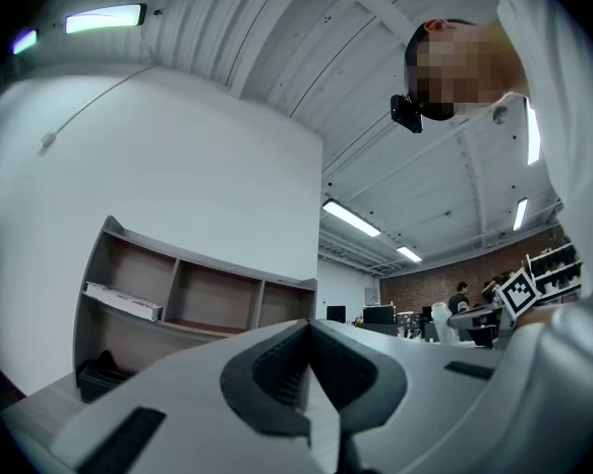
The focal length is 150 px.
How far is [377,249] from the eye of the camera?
13.112 feet

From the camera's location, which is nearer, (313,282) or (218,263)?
(218,263)

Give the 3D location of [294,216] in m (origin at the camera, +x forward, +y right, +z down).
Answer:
(0.934, -0.013, -0.128)

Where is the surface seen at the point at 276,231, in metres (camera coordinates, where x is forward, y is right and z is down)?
(0.827, -0.111, -0.031)

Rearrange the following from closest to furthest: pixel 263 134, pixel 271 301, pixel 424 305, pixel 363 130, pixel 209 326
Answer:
pixel 209 326, pixel 271 301, pixel 263 134, pixel 363 130, pixel 424 305

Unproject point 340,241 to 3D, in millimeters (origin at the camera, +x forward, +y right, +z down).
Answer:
(3669, 1076, 111)

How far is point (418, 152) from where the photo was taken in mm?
1311

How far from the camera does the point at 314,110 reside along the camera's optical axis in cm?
132.7

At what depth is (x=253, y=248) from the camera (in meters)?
0.725

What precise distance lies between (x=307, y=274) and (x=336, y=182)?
69.82 inches

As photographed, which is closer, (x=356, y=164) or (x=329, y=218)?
(x=356, y=164)

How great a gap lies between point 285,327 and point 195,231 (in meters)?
0.672

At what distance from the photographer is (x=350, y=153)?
67.46 inches

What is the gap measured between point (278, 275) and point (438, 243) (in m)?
4.674

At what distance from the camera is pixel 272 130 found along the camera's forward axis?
114.1cm

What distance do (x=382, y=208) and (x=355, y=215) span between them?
2.696 feet

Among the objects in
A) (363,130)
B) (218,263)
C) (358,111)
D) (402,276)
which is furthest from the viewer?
(402,276)

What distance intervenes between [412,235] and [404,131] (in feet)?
8.711

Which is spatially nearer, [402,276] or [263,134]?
[263,134]

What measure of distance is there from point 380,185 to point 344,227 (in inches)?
52.07

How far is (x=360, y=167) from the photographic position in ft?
6.125

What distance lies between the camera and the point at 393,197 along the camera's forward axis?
2237 millimetres

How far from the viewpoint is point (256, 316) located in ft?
1.649
